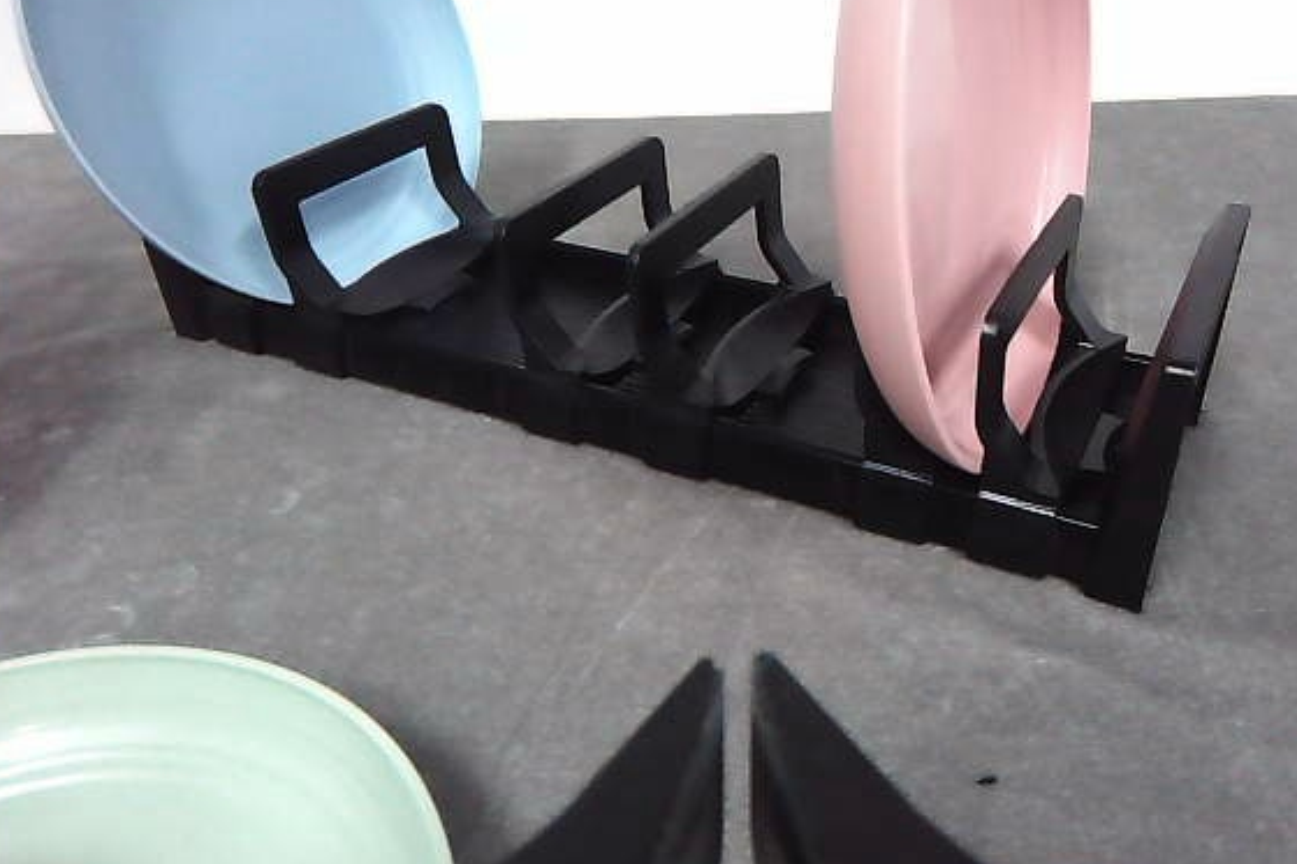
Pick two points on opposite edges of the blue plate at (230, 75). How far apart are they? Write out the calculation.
True size ~ 18.8 cm
Edge pixels: (38, 96), (478, 96)
Apparent size = 478 - 38 = 440 px
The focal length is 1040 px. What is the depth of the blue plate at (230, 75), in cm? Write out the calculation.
Depth = focal length * true size / apparent size = 1040 * 18.8 / 440 = 44.4 cm
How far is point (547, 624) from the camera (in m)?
0.299
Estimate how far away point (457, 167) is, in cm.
47.9
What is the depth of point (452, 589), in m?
0.313
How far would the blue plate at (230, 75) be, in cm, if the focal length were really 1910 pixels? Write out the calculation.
Depth = focal length * true size / apparent size = 1910 * 18.8 / 440 = 81.6 cm
